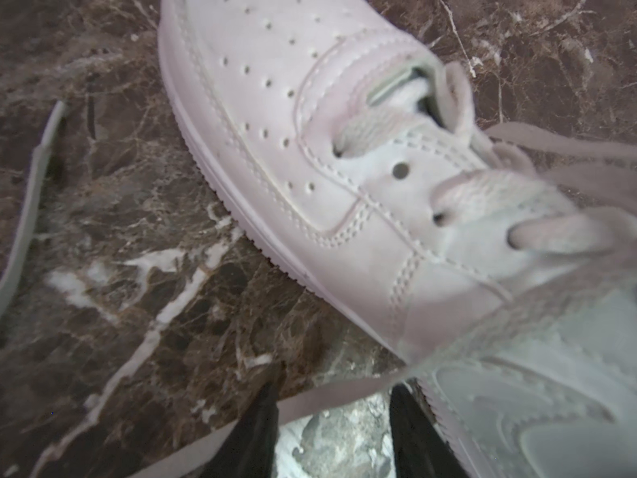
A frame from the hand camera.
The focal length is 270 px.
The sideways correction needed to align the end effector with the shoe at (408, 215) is 19 mm to the right.
